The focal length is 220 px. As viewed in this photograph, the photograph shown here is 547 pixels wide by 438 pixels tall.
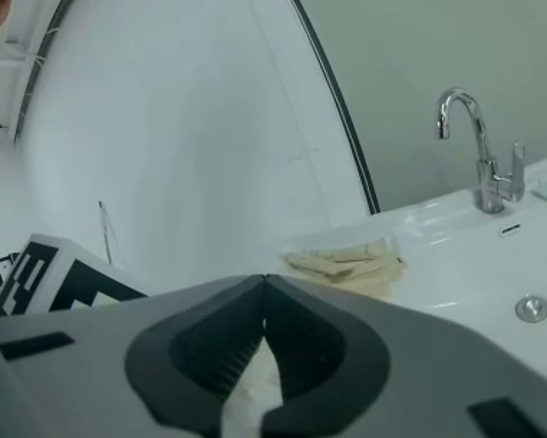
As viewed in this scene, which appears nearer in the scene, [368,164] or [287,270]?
[287,270]

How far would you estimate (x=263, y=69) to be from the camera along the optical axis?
1.566 feet

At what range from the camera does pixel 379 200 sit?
0.663 m

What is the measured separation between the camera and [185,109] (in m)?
0.608

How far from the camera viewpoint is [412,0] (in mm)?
384

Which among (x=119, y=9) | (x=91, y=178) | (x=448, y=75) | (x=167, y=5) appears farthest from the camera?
(x=91, y=178)

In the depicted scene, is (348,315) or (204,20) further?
(204,20)

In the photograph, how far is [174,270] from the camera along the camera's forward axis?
34.50 inches

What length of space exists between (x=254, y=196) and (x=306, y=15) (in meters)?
0.632

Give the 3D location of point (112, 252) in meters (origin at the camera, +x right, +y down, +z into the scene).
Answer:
(-0.917, 0.228, 1.103)

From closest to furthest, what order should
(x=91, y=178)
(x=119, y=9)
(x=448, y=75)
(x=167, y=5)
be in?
(x=448, y=75), (x=167, y=5), (x=119, y=9), (x=91, y=178)

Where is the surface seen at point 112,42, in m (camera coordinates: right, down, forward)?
(-0.781, -0.794, 0.660)

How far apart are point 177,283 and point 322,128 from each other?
2.748ft

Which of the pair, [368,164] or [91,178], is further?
[91,178]

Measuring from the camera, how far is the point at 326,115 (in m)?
0.465

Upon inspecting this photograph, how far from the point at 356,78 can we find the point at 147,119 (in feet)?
2.509

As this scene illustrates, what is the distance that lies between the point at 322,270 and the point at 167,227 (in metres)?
0.649

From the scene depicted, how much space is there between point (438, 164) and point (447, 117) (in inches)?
14.41

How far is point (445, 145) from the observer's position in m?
0.528

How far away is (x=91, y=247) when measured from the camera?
1255 millimetres

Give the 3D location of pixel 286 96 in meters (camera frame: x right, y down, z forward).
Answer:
(0.034, -0.302, 0.482)

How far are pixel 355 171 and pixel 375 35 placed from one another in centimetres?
45.6

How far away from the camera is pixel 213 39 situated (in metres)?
0.494
